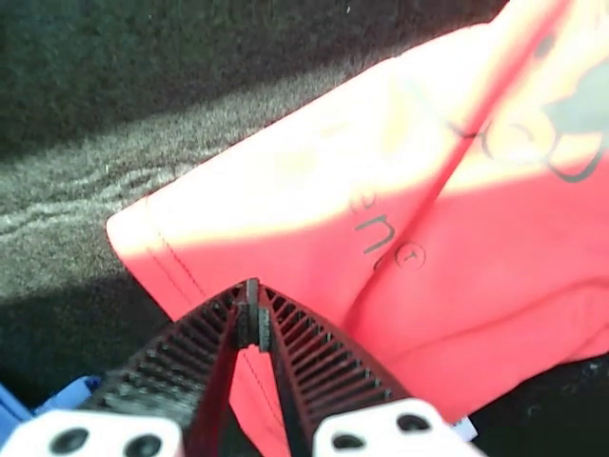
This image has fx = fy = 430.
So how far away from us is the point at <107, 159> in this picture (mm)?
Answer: Its depth is about 174mm.
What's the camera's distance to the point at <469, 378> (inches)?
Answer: It's about 6.8in away.
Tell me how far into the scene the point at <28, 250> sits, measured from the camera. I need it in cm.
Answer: It's about 18.3cm away.
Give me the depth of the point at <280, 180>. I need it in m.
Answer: It's about 0.158m away.
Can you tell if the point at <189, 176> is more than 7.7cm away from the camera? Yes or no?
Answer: yes
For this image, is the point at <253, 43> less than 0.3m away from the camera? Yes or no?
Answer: yes
